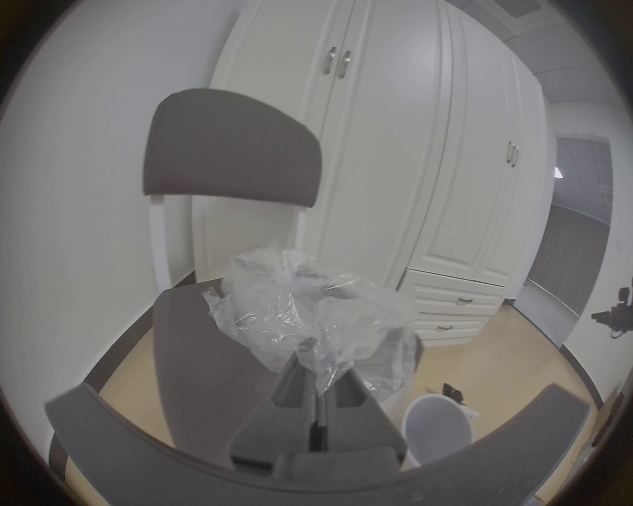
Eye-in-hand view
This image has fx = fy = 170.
How far does the camera sit from the surface at (359,240)? Answer: Around 550 mm
how far is the surface at (301,116) from the surface at (228,376) in real life Answer: Around 594 mm
Depth of the surface at (319,219) from the viewer? Answer: Around 526 mm
Camera distance of the surface at (228,376)? Answer: Around 152 mm
Say the depth of the surface at (464,206). Answer: Around 497 mm
How far are the surface at (319,219) and the surface at (319,192) from each other? Answer: Around 82 mm
Give the depth of the surface at (319,192) relative to the camera. Answer: Around 495 mm
Work out how far the surface at (301,116) is from the camera's viewpoint. Answer: Around 410 mm
